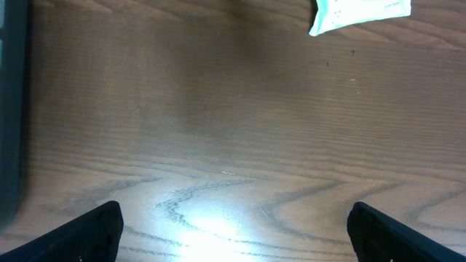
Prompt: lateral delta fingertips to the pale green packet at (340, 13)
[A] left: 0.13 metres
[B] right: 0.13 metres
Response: [B]

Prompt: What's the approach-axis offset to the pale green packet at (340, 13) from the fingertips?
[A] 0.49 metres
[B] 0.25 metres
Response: [B]

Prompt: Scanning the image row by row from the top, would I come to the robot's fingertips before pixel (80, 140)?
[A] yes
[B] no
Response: [B]

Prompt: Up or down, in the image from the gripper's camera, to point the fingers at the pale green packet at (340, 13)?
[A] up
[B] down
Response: [A]

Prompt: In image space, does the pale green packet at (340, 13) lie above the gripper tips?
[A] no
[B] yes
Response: [B]

